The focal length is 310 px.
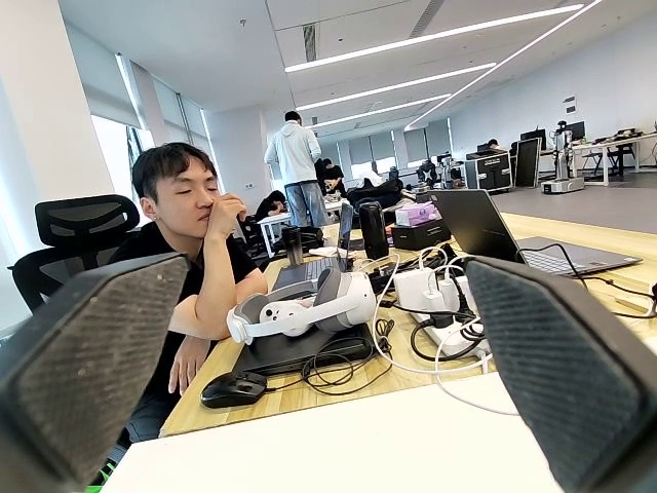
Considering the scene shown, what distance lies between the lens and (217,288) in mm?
717

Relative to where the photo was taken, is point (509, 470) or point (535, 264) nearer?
point (509, 470)

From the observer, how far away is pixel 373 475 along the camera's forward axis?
0.318 metres

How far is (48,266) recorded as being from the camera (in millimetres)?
969

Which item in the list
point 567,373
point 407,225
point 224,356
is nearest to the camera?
point 567,373

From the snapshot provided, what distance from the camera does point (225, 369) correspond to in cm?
58.4

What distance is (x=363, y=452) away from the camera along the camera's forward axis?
346 mm

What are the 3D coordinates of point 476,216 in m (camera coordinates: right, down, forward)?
(0.373, -0.095, 0.768)

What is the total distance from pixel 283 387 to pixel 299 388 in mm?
28

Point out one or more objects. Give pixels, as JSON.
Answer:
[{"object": "headset", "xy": [298, 304]}]

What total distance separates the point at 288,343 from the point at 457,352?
30.0 cm

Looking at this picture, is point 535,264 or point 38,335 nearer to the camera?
point 38,335

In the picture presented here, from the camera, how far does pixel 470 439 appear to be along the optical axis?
33.5cm

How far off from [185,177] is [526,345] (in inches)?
30.76

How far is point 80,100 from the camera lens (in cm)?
137.3

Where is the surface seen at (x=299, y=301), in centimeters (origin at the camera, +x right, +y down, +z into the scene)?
(-5.9, 10.2, 67.7)

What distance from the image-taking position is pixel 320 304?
0.558 m

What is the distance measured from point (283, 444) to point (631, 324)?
0.546 metres
